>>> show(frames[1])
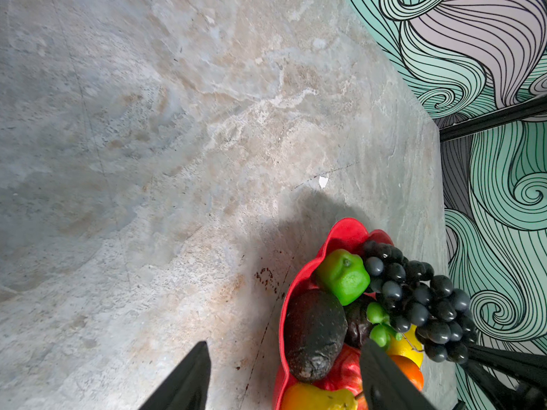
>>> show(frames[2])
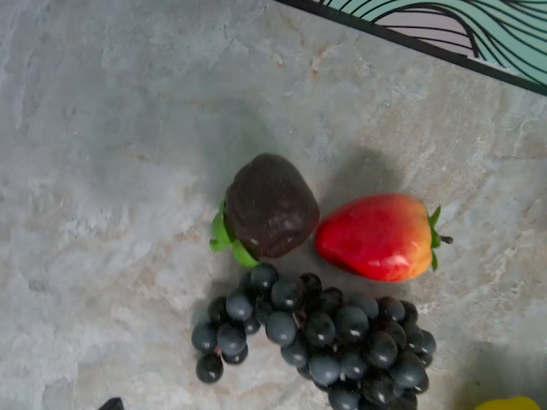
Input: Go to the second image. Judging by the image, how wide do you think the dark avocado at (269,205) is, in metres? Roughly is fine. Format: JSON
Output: {"answer_m": 0.05}
